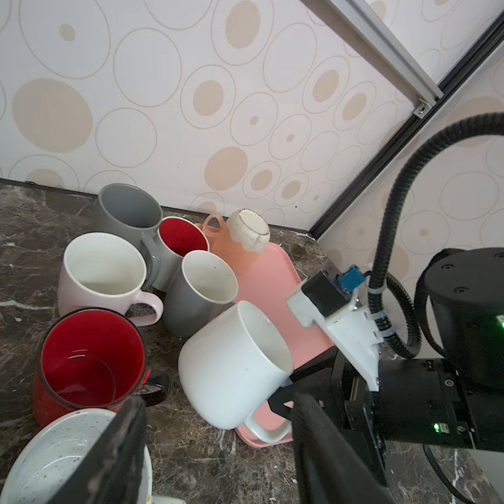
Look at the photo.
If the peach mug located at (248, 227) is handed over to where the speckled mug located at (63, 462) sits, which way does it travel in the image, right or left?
left
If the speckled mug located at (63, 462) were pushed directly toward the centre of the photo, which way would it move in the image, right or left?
right
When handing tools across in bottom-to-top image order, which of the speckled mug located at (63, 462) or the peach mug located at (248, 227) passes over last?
the peach mug
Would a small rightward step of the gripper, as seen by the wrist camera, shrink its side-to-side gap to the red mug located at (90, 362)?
no
